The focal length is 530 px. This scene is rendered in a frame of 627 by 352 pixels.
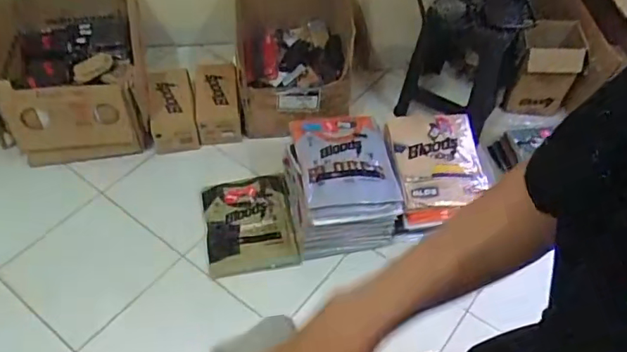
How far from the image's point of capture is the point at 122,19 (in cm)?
205.9

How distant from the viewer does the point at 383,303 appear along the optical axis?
0.38m

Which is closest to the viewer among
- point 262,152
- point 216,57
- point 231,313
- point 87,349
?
point 87,349

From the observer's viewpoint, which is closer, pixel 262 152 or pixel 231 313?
pixel 231 313

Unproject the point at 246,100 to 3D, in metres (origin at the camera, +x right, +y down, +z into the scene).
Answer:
(-0.234, -0.264, 1.871)

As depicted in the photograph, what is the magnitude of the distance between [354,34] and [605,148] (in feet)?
6.20

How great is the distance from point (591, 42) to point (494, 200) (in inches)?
72.19

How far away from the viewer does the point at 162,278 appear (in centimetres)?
159.1

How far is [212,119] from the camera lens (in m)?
1.87

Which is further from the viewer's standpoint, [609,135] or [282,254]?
[282,254]

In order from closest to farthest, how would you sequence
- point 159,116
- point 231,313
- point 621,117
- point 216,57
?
point 621,117 < point 231,313 < point 159,116 < point 216,57

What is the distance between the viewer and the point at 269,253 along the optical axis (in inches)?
64.45

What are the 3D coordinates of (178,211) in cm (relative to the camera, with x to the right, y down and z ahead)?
(-44.9, 11.7, 177.4)

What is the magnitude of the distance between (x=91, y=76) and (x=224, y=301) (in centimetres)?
100.9

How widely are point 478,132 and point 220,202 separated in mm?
943

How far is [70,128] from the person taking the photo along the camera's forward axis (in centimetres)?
179.8

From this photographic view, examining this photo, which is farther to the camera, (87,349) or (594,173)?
(87,349)

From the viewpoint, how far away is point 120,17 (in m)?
2.06

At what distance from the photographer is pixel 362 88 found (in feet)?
6.70

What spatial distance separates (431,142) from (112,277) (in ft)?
3.54

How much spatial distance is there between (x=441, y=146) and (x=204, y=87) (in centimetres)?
91.2

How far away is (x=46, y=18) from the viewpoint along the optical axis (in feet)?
7.55

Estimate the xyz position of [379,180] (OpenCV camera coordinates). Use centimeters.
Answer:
(19.0, 1.4, 152.8)
